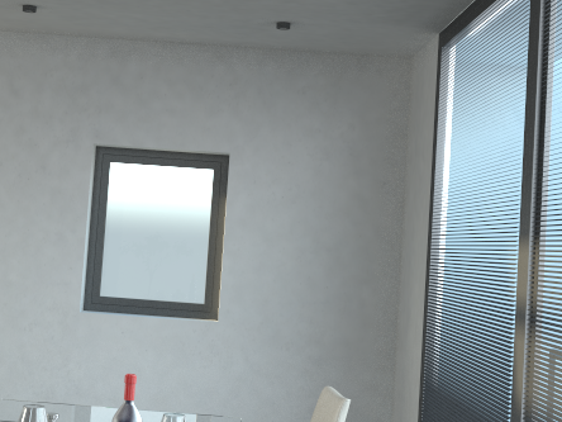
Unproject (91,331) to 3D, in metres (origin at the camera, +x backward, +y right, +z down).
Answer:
(-7.24, -1.23, 0.78)

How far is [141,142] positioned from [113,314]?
113 centimetres

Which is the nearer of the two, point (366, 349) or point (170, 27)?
point (170, 27)

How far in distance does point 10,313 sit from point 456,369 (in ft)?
10.1

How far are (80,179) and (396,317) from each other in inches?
88.0

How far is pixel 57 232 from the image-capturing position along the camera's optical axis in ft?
23.8

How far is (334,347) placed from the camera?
24.1 feet

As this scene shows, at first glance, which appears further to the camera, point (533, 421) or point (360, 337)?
point (360, 337)

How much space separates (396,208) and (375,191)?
175 millimetres

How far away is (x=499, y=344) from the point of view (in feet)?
15.7

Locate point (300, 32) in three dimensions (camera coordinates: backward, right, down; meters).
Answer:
(-6.72, 0.12, -1.07)

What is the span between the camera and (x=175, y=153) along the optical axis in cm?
751

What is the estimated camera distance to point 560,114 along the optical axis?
4.23m

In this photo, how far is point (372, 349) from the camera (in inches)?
289

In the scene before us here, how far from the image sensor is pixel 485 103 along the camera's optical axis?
5353 mm

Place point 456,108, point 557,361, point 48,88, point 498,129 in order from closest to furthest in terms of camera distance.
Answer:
point 557,361 → point 498,129 → point 456,108 → point 48,88

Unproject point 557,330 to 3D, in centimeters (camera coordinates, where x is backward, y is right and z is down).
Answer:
(-404, 96, 41)

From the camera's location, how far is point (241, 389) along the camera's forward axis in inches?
287

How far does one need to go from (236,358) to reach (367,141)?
1.64m

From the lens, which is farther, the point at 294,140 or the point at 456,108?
the point at 294,140

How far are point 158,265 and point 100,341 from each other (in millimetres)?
644

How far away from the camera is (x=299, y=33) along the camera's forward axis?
6763 mm

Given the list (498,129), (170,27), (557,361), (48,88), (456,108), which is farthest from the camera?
(48,88)
